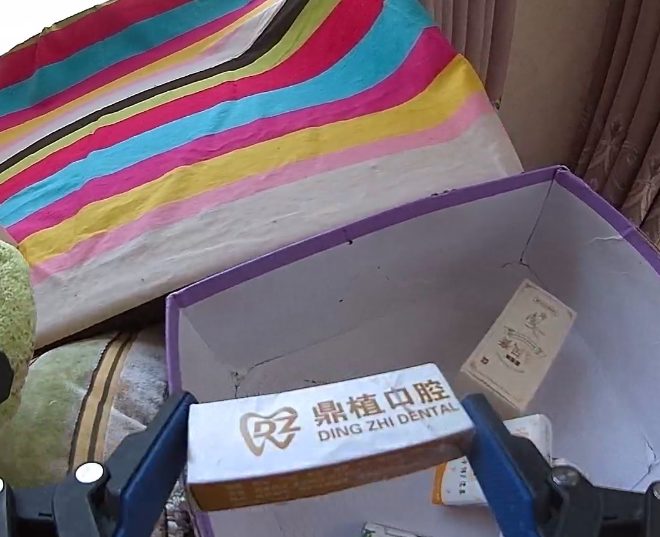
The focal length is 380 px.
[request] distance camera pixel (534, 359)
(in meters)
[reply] 0.225 m
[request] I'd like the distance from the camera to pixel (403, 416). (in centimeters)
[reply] 10.0 cm
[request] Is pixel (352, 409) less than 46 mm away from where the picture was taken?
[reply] Nope
